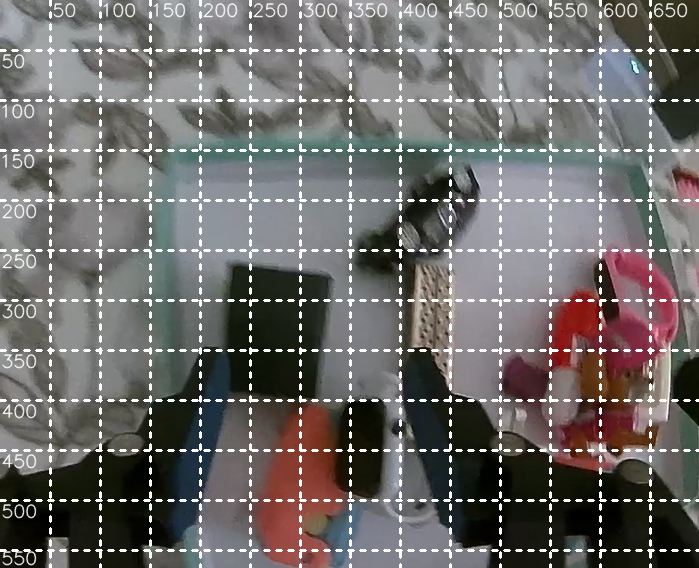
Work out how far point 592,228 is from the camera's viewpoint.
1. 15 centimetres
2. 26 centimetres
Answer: 2
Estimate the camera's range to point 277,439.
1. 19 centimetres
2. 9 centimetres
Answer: 1
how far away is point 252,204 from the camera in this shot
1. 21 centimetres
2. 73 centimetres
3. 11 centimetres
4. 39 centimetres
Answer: 1
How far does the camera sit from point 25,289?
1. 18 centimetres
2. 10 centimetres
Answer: 1
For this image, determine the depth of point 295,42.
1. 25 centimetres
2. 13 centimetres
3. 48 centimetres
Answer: 1
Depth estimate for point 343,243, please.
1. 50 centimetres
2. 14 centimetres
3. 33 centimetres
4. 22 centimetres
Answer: 4
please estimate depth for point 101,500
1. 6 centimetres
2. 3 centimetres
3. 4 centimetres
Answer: 1
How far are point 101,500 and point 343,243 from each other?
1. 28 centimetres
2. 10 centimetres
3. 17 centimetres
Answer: 3
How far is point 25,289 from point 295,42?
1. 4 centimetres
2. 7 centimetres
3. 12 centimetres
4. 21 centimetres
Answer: 4
